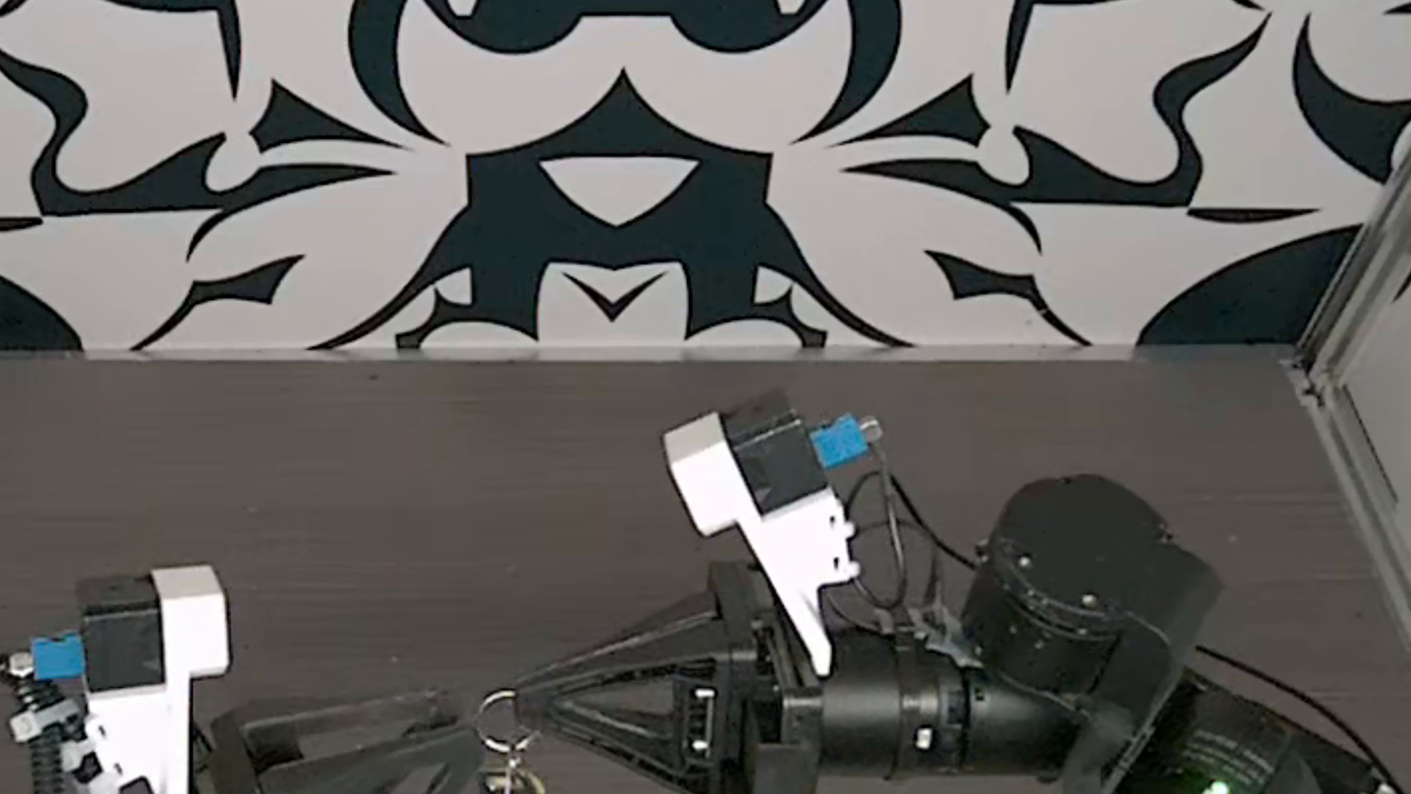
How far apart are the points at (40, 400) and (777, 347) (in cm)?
61.2
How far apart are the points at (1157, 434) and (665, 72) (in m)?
0.506
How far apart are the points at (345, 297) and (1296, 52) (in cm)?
73.1
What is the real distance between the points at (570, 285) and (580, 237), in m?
0.060
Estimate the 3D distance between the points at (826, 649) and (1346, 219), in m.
0.887
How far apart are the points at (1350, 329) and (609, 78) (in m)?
0.643
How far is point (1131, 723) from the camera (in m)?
0.485
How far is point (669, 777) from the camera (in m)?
0.541
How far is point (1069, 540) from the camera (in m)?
0.475
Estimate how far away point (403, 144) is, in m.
1.131
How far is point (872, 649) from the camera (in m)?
0.526
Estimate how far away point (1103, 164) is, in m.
1.149
